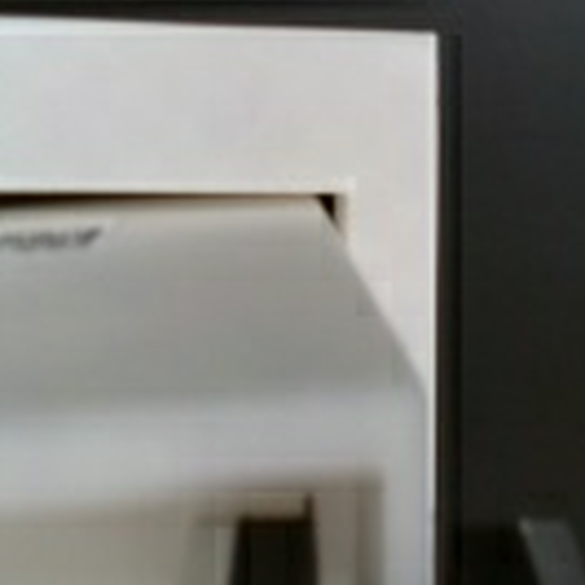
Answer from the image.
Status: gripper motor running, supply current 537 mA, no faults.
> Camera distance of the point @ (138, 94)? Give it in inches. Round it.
I'd estimate 6 inches.
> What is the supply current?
537 mA
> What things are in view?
A white frame, a pale grey part with dark marking, a dark background
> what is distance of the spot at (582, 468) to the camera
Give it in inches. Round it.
Depth: 8 inches.
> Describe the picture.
A blurry close-up shows a pale grey part with a dark marking in front of a white frame, against a dark background.
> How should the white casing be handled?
Hold it gently by its solid outer edges and avoid forcing the part set into the opening.
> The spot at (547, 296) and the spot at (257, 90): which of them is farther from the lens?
the spot at (547, 296)
